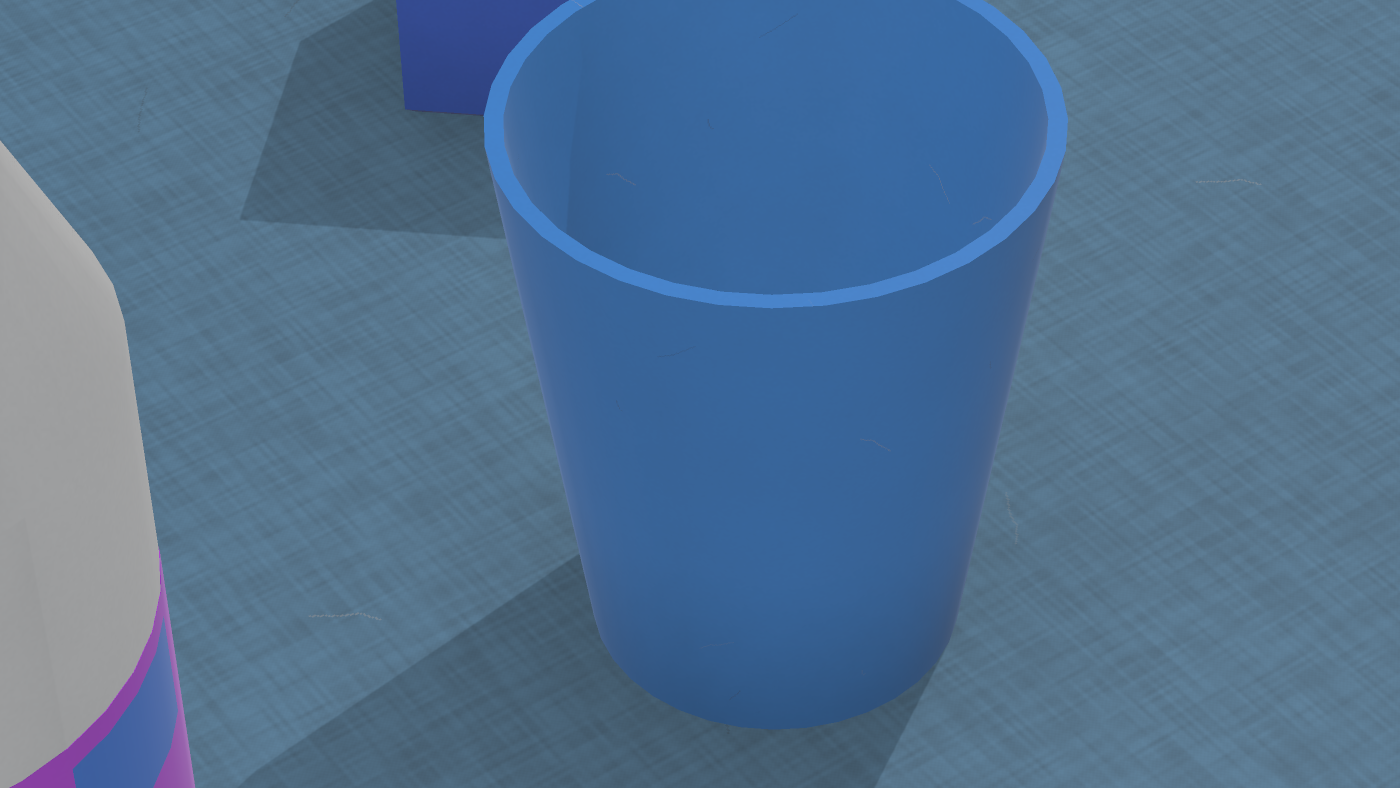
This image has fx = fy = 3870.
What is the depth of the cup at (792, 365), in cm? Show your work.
Actual span ~ 7.5 cm
Edges: (535, 365), (1015, 365)
Apparent span = 1015 - 535 = 480 px
Distance from the camera = focal length * actual span / apparent span = 3870 * 7.5 / 480 = 60.5 cm
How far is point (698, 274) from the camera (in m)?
0.65
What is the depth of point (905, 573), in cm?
61.6
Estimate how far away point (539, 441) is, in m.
0.69
